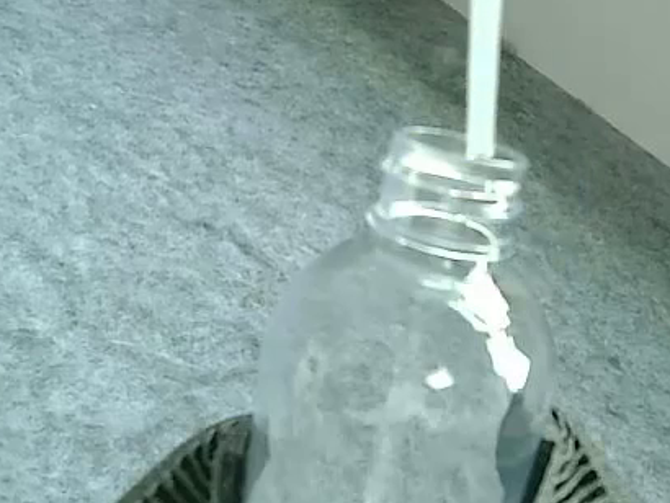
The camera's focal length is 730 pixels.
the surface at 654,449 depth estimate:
28 centimeters.
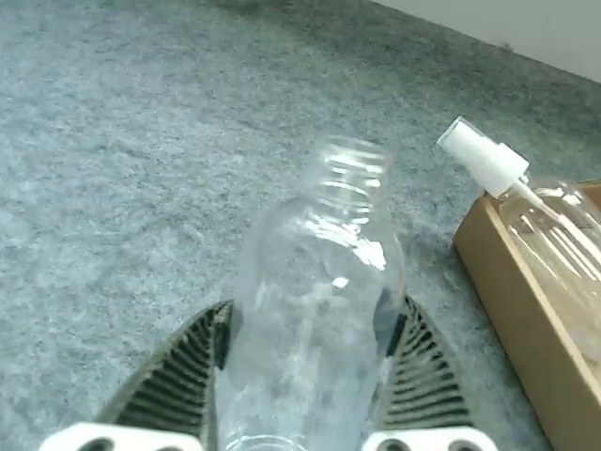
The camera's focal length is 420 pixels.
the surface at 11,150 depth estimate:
25 centimeters.
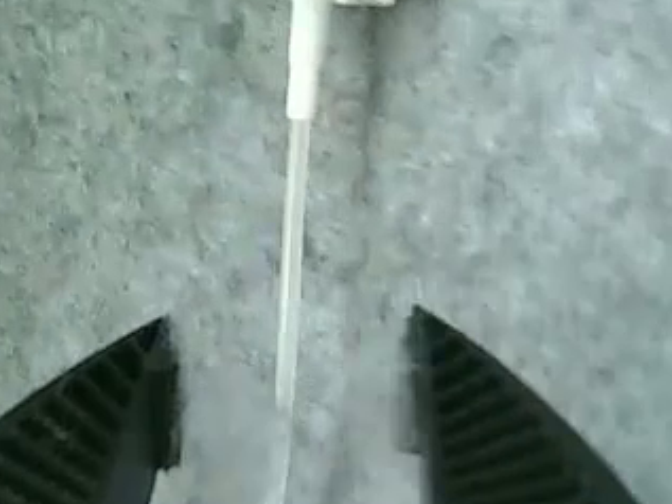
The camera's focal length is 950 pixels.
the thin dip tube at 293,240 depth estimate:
16 centimeters.
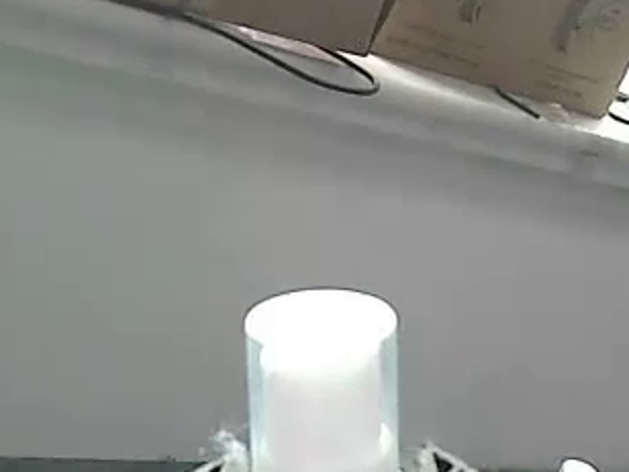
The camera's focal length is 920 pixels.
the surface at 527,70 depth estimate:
55 centimeters.
